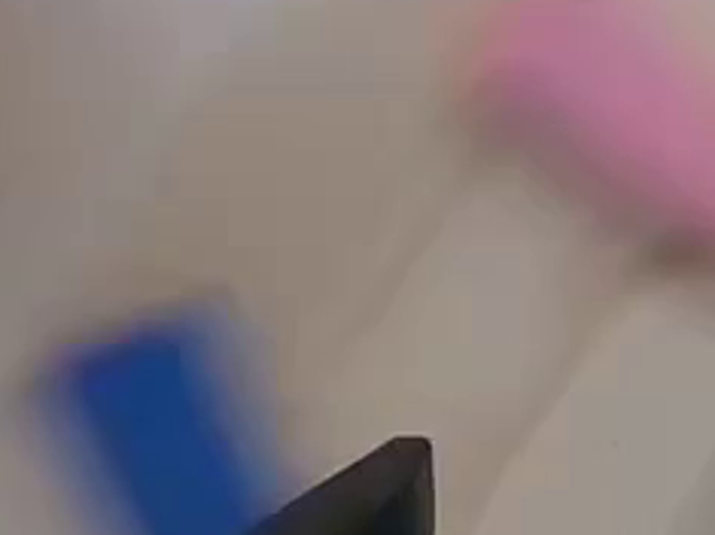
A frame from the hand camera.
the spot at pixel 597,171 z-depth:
18.8 centimeters
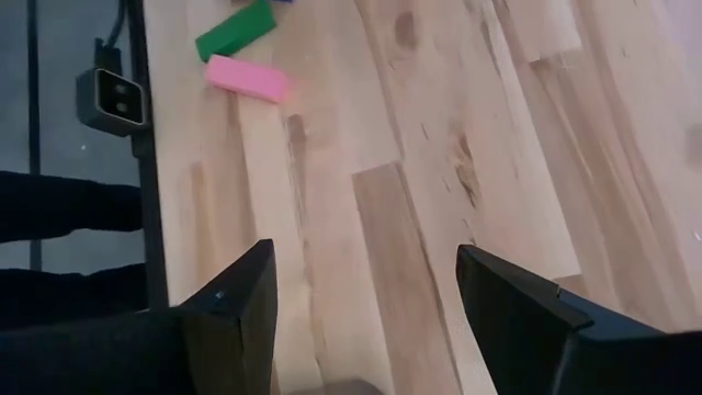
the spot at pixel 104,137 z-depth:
159.6 centimeters
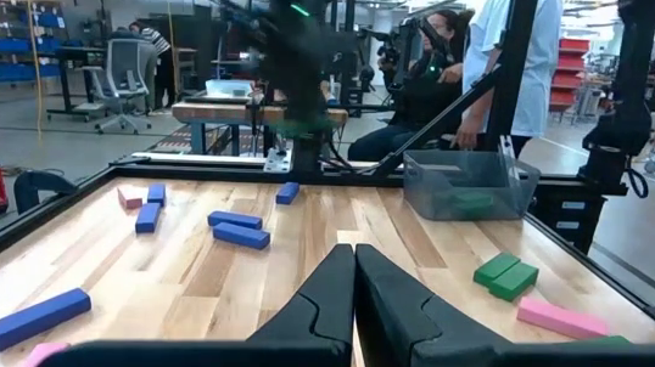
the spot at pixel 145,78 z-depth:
471.9 centimeters
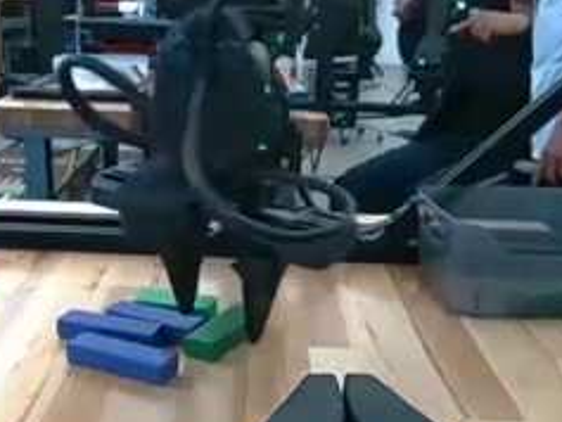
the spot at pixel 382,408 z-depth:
9.0 centimeters
